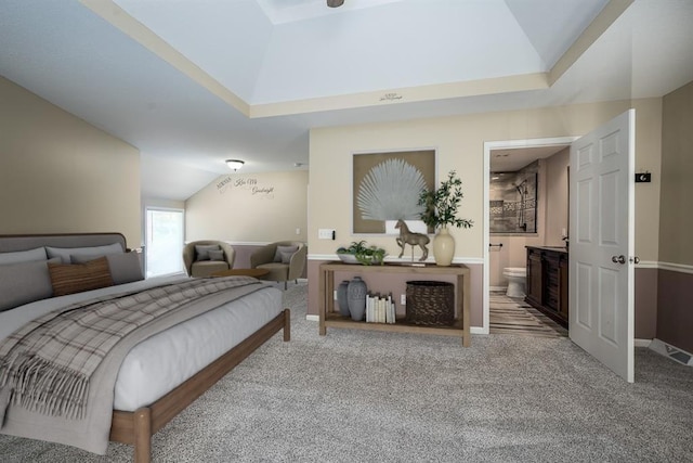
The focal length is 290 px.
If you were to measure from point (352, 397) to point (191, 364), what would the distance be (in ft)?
3.41

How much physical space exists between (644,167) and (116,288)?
16.6 feet

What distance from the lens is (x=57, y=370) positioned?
135 cm

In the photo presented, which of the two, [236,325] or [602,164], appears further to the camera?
[602,164]

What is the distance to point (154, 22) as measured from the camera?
2166 millimetres

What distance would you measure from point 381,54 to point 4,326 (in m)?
3.30

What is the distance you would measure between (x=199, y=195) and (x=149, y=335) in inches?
239

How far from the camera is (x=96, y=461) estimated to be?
4.73 feet

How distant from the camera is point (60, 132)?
3.28 m

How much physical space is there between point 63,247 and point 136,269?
2.47 ft

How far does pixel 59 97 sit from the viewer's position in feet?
9.95

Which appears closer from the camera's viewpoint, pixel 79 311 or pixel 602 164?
pixel 79 311

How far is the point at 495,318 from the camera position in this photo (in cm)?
372

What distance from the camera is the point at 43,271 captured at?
2.40 metres

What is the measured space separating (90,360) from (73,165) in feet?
10.6

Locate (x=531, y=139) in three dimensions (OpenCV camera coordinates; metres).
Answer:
(1.93, -0.96, 3.07)

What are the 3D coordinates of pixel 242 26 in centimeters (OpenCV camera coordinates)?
(-88, -172, 247)

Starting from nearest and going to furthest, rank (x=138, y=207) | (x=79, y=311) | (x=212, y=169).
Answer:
(x=79, y=311) < (x=138, y=207) < (x=212, y=169)

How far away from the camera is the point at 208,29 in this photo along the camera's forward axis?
93.7 inches

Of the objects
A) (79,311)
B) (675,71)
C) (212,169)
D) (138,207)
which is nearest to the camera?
(79,311)

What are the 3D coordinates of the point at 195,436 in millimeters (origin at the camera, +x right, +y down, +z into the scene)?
(-828, 1122, 1611)

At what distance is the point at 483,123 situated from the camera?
3.17 metres

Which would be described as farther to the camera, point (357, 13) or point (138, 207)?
point (138, 207)
